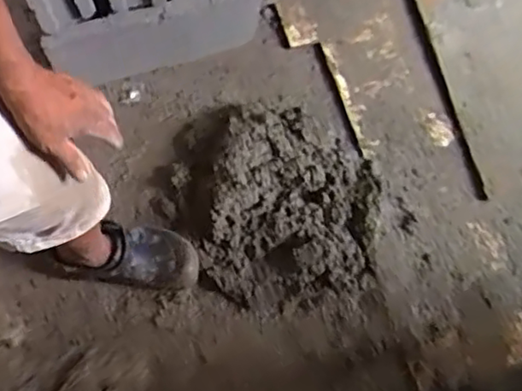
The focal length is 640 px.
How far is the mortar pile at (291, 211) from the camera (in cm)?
119.5
